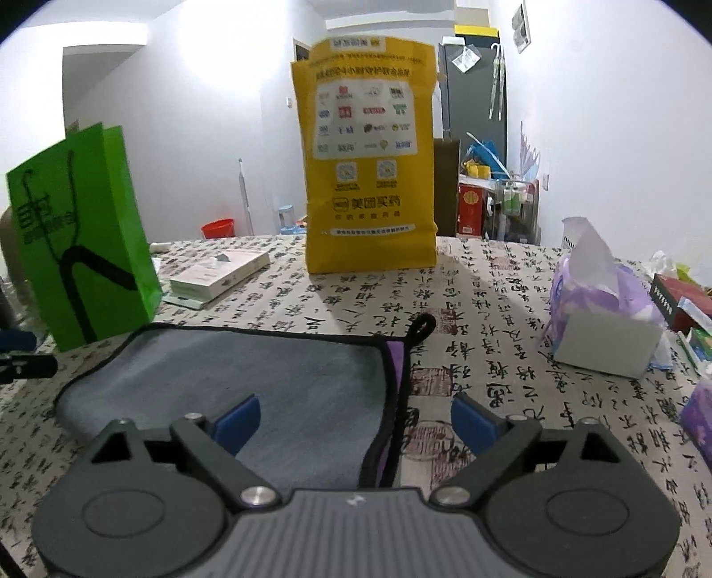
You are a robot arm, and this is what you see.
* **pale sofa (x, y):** No pale sofa in view.
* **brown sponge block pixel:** Not found.
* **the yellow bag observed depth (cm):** 35.1
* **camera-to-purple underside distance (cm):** 28.3
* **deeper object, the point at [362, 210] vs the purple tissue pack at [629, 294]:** point at [362, 210]
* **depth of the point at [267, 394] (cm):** 24.2
